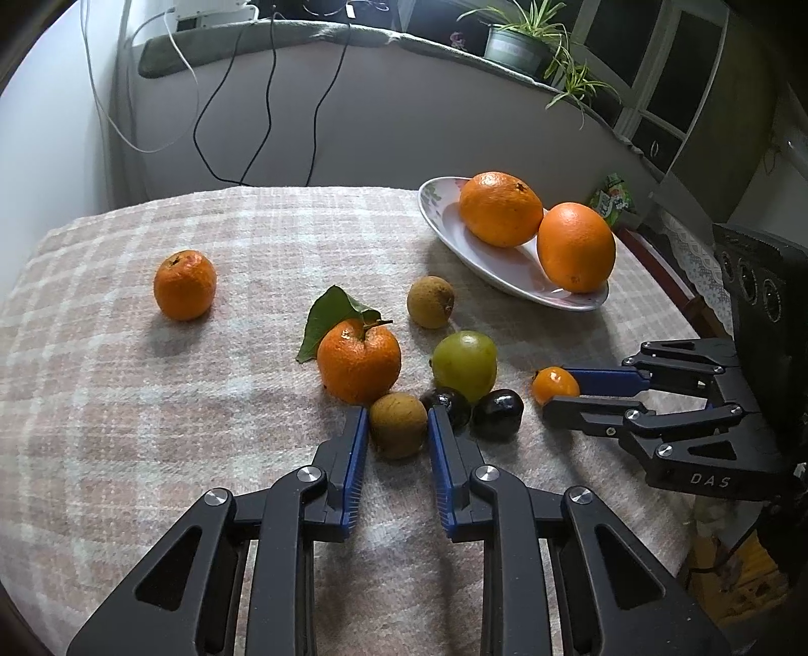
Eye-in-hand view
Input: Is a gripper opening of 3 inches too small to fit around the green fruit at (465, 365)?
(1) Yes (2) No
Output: 2
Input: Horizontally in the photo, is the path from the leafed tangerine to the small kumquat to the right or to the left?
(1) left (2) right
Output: 2
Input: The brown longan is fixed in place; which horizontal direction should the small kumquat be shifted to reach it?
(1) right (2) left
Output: 2
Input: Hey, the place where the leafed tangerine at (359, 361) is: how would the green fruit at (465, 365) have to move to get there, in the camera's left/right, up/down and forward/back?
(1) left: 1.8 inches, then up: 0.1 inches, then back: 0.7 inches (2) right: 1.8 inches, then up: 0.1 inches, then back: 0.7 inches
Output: 1
